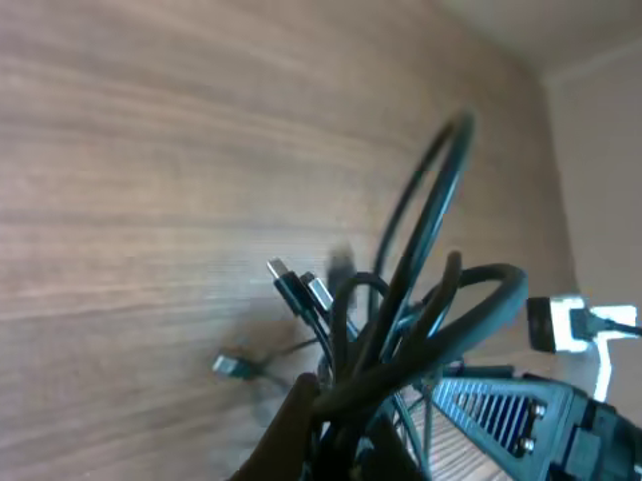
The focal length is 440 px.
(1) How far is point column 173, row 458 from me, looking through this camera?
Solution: Depth: 27.9 centimetres.
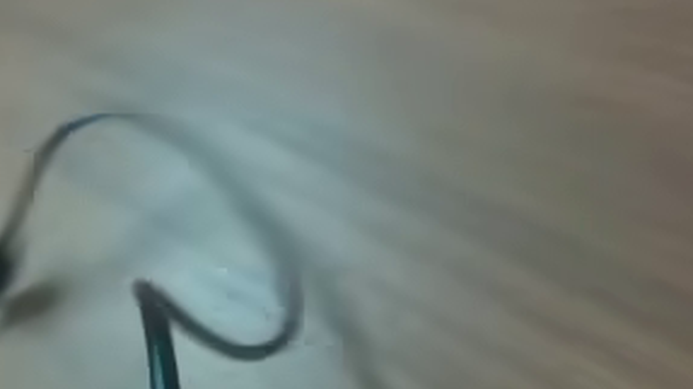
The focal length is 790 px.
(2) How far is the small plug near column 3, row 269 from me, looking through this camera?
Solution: Depth: 26.2 centimetres.
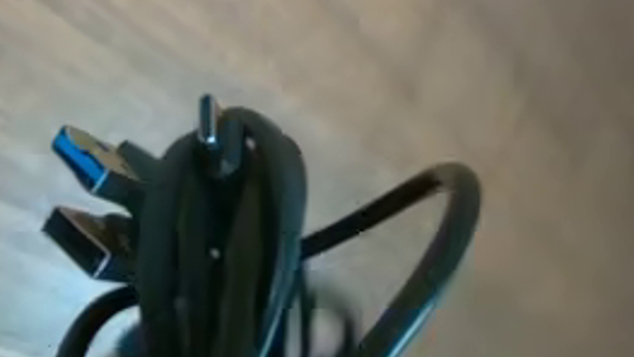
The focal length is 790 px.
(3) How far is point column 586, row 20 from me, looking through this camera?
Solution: Depth: 52.0 centimetres.
